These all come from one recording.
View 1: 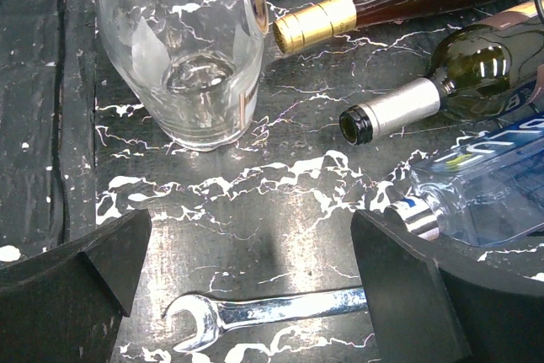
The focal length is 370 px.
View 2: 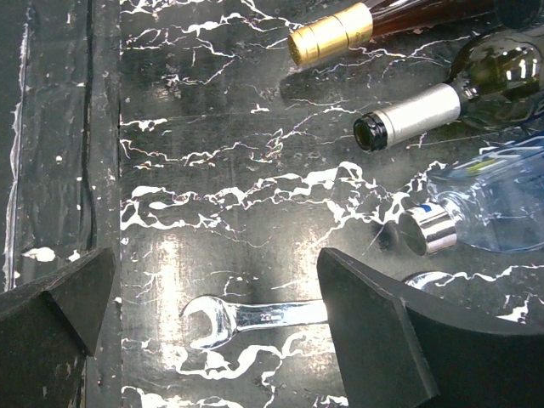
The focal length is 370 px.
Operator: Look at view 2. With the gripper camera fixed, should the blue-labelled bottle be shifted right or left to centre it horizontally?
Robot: left
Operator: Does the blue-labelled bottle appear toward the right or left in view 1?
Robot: right
